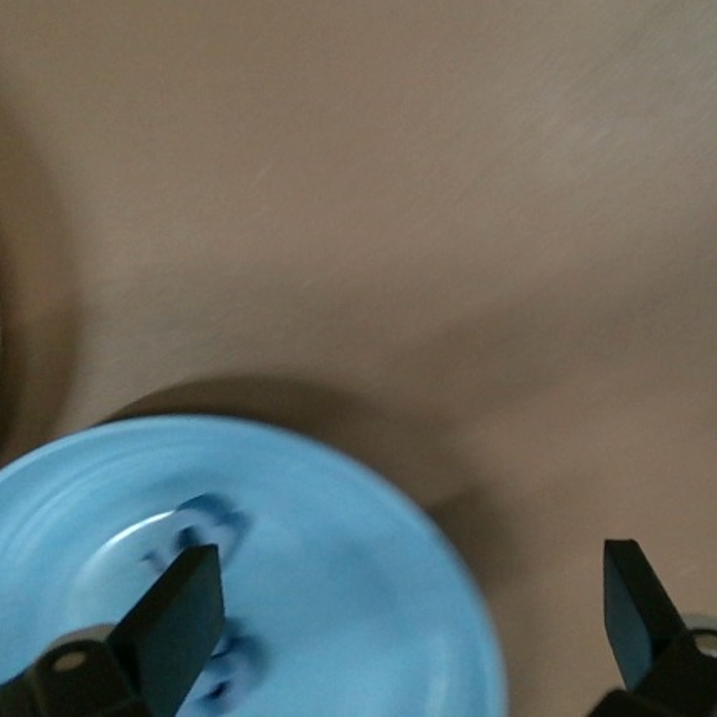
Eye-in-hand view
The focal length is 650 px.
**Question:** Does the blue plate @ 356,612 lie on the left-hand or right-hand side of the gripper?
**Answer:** left

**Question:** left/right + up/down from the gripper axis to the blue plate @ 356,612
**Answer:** left: 2.4cm, down: 5.2cm

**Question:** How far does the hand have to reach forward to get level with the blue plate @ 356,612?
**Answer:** 6.0cm

